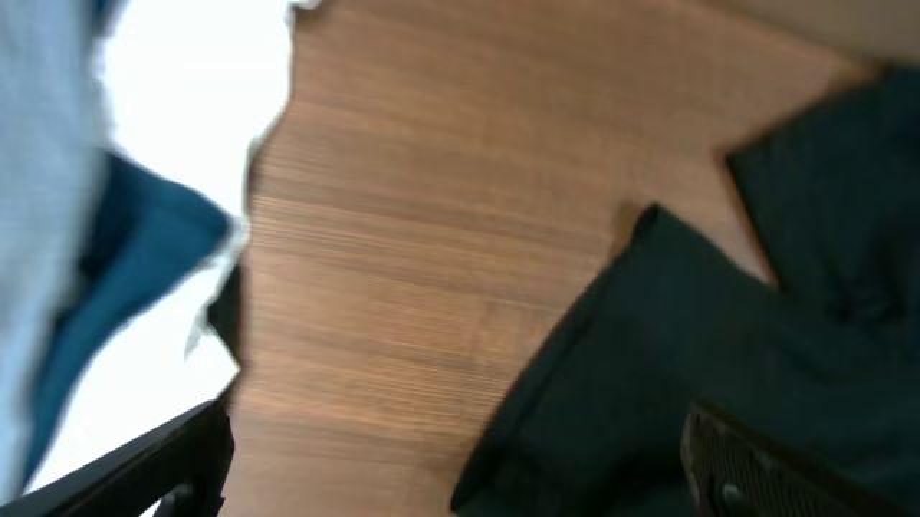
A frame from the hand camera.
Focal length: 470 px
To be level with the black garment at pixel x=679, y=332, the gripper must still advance 22.7 centimeters.
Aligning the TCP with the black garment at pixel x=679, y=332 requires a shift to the right.
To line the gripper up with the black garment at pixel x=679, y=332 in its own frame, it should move 16.8 centimeters to the right and 13.6 centimeters down.
